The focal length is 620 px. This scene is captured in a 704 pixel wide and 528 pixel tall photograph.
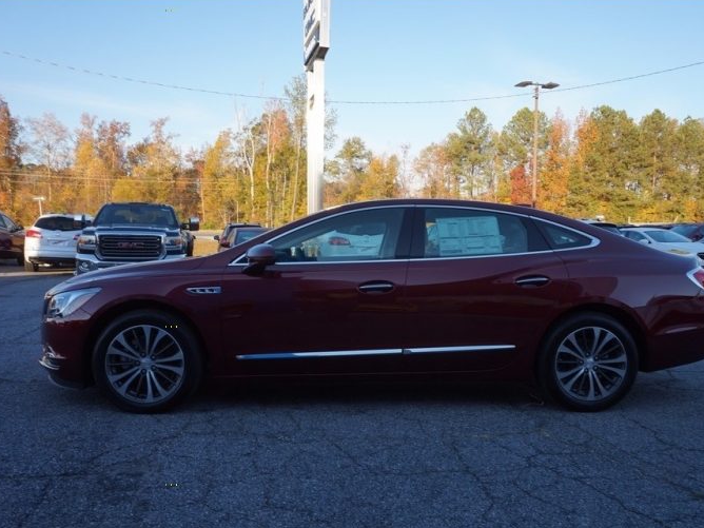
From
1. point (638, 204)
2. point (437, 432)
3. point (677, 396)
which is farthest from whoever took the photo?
point (638, 204)

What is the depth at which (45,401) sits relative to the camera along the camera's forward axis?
16.2 feet

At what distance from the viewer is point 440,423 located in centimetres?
433

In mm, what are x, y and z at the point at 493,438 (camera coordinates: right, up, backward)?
(932, -1150, -4008)

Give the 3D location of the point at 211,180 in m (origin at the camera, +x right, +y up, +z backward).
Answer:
(-16.19, 9.60, -72.10)

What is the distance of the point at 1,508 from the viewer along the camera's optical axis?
3.03 metres

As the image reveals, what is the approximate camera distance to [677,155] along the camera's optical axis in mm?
59568

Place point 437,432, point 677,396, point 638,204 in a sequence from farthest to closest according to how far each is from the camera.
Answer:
point 638,204 > point 677,396 > point 437,432

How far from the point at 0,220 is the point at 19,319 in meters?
13.3

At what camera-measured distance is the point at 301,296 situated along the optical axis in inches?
176

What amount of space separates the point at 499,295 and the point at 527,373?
650 mm

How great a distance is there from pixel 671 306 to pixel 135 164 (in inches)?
3010

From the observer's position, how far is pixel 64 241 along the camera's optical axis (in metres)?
17.1

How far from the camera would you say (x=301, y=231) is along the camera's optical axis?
468 centimetres

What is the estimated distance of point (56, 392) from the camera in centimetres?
516

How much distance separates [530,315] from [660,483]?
1508mm

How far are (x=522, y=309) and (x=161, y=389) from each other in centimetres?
271

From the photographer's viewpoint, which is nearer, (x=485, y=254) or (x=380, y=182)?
(x=485, y=254)

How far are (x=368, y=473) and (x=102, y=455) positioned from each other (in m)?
1.61

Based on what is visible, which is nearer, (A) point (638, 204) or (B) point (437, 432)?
(B) point (437, 432)

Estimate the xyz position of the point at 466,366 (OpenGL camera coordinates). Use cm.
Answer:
(85, -76, -455)

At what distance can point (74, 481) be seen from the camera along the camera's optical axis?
3.37 meters

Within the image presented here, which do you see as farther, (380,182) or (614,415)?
(380,182)
